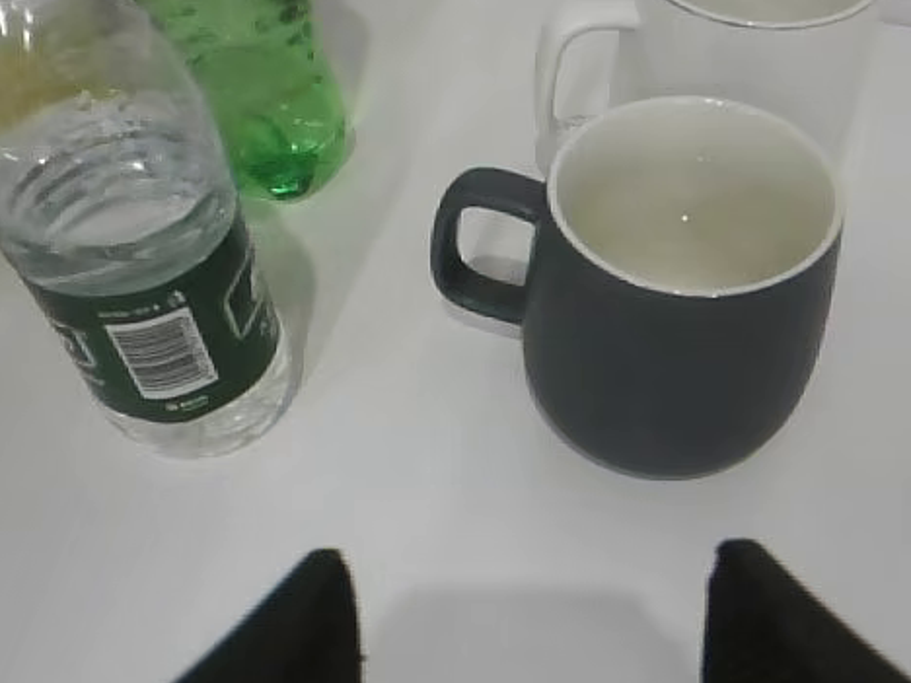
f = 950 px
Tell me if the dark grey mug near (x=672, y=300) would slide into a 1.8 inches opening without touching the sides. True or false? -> false
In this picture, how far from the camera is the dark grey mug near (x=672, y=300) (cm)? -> 22.1 centimetres
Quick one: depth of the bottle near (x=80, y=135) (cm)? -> 20.2 centimetres
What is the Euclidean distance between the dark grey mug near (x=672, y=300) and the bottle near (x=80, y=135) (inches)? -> 5.2 inches
